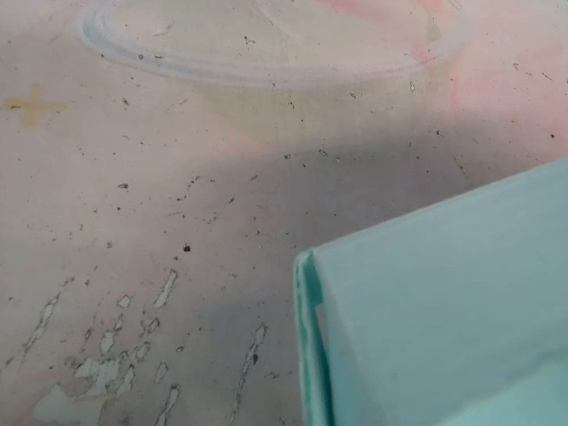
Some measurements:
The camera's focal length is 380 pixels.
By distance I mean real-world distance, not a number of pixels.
The direct distance between the spot at pixel [63, 392] and the spot at pixel [378, 54] works out to 24.6 centimeters.
Measured from the camera, the spot at pixel [63, 392] is 16.2 centimeters away.
From the lens, the spot at pixel [84, 222] is about 18.7 centimeters away.
The straight-line distance between the spot at pixel [84, 222] and the spot at pixel [355, 405] is 16.1 centimeters.
Taking depth into account, the spot at pixel [303, 40] and the spot at pixel [367, 156] are 8.9 centimeters apart.
